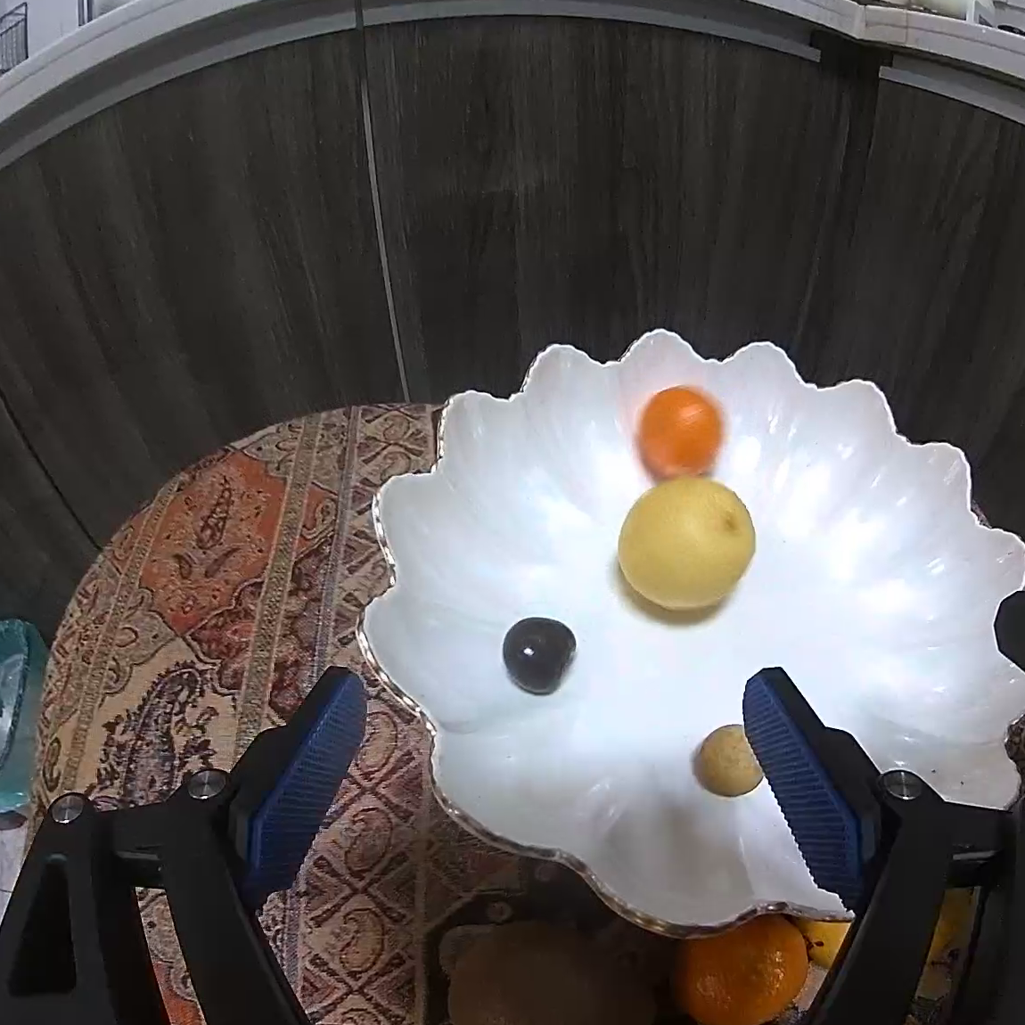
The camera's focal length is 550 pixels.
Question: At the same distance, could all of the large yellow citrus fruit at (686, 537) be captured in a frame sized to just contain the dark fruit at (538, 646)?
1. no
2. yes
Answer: 1. no

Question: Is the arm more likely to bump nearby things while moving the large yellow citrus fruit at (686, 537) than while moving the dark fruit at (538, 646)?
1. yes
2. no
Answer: 1. yes

